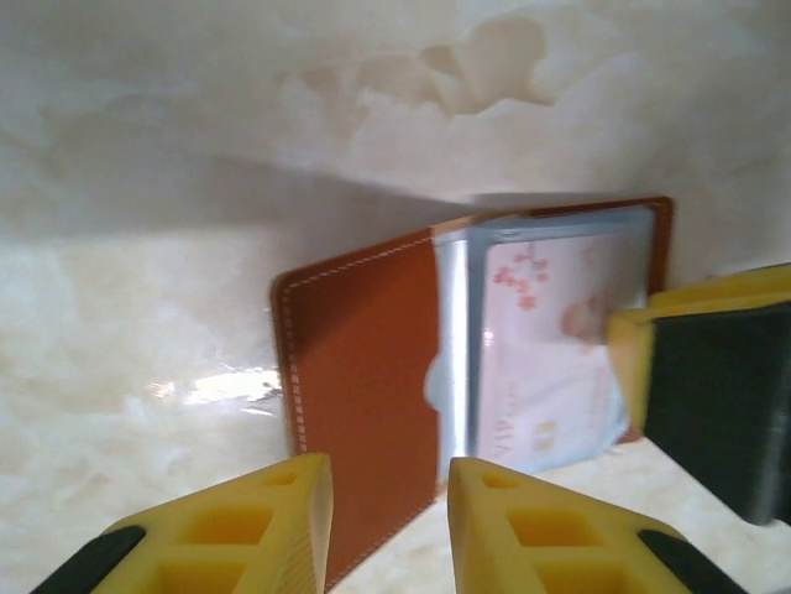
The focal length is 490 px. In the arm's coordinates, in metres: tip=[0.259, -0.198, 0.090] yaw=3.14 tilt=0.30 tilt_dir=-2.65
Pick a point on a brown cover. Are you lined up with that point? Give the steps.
Brown cover: pixel (360, 385)
Spot straight below the gripper: (334, 342)
Gap right in the image ≈ 0.008 m
Gap up in the image ≈ -0.016 m
Image right, in the arm's axes = (cos(yaw), sin(yaw)) = (cos(3.14), sin(3.14)) = (-1.000, 0.002)
Image up, in the arm's axes = (-sin(yaw), cos(yaw)) = (-0.002, -1.000)
Move = gap right × image right + gap up × image up = 0.008 × (-1.000, 0.002) + (-0.016) × (-0.002, -1.000) = (-0.008, 0.016) m
Target = tip + move = (0.259, -0.198) + (-0.008, 0.016) = (0.251, -0.182) m
Distance to move = √((-0.008)² + 0.016²) = 0.018 m
Lined up (within 0.02 m)? 0.018 < 0.02, so yes
